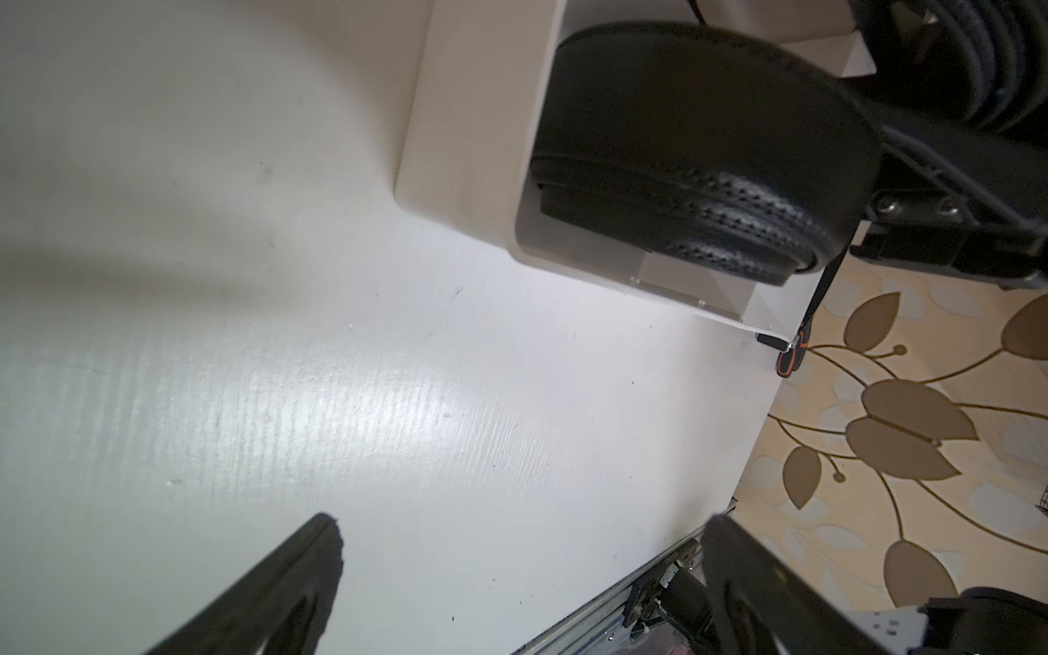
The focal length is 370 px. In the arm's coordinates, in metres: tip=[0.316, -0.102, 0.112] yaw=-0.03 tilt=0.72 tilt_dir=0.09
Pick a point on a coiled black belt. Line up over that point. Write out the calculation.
Coiled black belt: at (697, 143)
Spot straight below the gripper: (378, 379)
Gap right in the picture ≈ 0.054 m
Gap up in the picture ≈ 0.088 m
Picture right, in the arm's axes = (cos(yaw), sin(yaw)) = (cos(-0.03), sin(-0.03)) = (1.000, -0.030)
Picture up, in the arm's axes = (-sin(yaw), cos(yaw)) = (0.030, 1.000)
Move = gap right · picture right + gap up · picture up = 0.054 · (1.000, -0.030) + 0.088 · (0.030, 1.000) = (0.057, 0.086) m
Target = tip + move = (0.316, -0.102) + (0.057, 0.086) = (0.373, -0.016) m
Distance to move = √(0.057² + 0.086²) = 0.103 m
Lined up already (within 0.02 m)? 0.103 ≥ 0.02, so no
